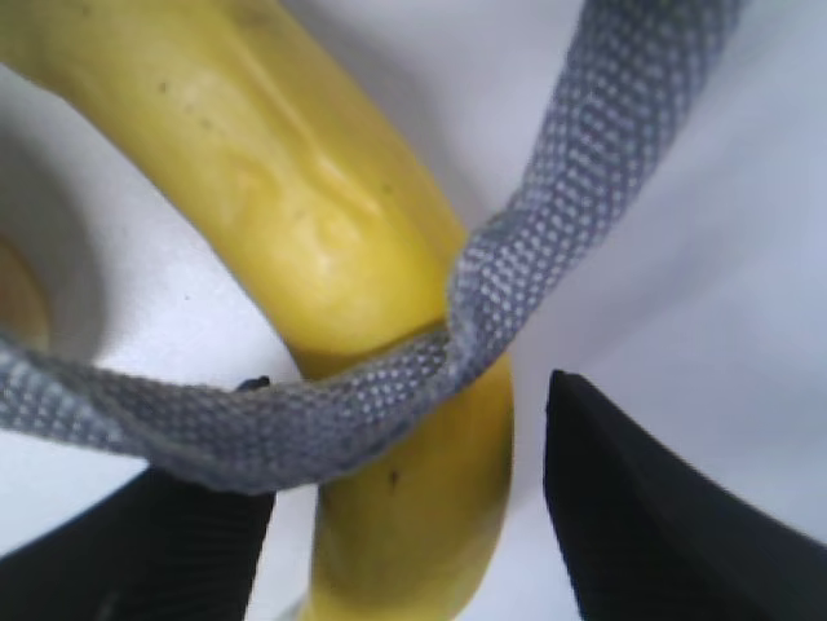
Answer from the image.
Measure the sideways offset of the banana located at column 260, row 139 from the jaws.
left by 0.9 inches
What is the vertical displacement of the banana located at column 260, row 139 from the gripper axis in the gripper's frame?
up by 2.1 inches
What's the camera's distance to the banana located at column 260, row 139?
3.7 inches
